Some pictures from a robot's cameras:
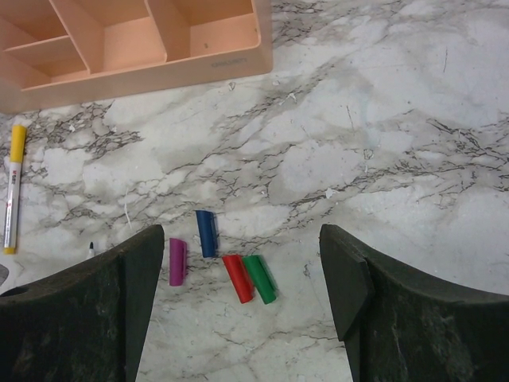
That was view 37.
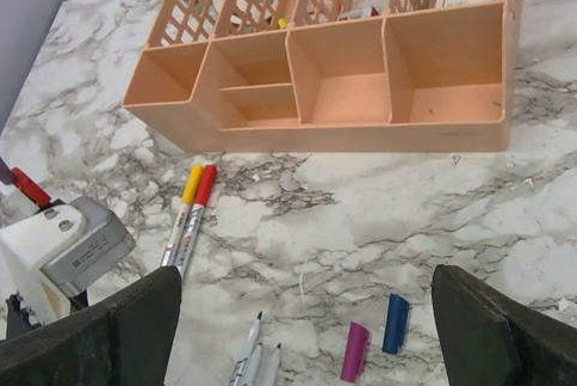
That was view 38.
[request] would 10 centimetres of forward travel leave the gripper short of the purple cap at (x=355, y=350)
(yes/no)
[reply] No
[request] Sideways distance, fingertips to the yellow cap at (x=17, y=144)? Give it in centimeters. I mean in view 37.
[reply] Looks like 25.3 centimetres left.
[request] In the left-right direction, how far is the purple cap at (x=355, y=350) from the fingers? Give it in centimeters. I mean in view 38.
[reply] 2.7 centimetres right to line up with the purple cap at (x=355, y=350).
